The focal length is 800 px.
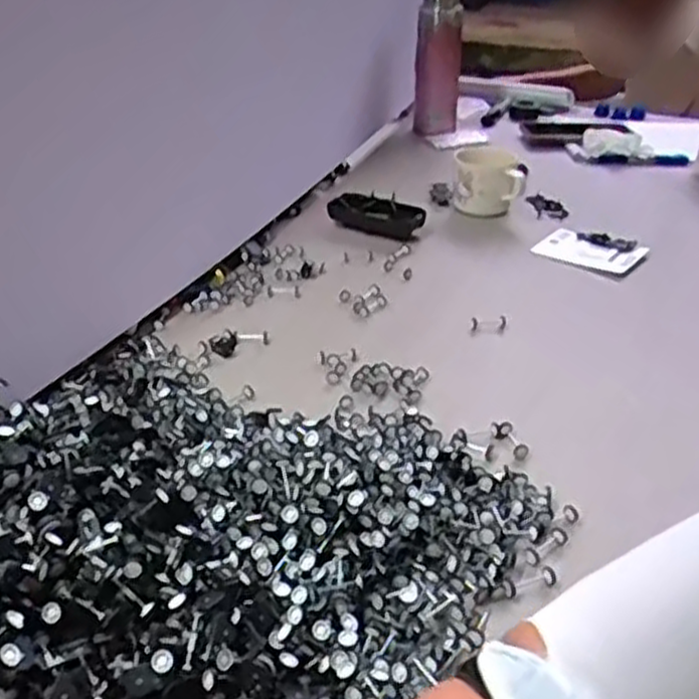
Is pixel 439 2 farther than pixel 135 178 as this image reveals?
No

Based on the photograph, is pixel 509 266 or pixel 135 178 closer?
pixel 509 266

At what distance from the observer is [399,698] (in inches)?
15.32

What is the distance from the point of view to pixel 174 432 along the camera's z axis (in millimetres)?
546

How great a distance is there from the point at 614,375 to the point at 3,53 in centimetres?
98.5

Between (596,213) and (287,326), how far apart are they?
583 mm

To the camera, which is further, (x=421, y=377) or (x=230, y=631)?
(x=421, y=377)

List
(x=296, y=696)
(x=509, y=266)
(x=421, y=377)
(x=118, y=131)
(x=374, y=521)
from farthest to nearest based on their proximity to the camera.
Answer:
(x=118, y=131), (x=509, y=266), (x=421, y=377), (x=374, y=521), (x=296, y=696)

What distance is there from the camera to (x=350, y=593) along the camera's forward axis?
426 millimetres

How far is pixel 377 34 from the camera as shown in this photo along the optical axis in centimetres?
102.8

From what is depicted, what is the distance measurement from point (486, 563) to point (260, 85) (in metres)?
0.84

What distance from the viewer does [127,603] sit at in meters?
0.41

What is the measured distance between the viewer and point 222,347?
670 mm

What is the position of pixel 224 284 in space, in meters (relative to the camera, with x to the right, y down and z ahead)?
(-0.120, -0.063, 0.763)

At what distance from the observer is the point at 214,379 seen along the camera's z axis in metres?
0.64

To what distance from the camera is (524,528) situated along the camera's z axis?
493mm

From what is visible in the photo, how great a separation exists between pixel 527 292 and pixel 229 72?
590 millimetres

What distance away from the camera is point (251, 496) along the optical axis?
1.556 ft

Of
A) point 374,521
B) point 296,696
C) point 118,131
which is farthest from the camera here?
point 118,131

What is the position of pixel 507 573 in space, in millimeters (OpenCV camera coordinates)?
(91, 129, 464)

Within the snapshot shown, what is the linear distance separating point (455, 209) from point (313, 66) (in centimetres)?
33.6

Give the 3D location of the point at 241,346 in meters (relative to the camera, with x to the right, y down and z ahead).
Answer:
(-0.091, -0.003, 0.676)

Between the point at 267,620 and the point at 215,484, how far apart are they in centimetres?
10.1
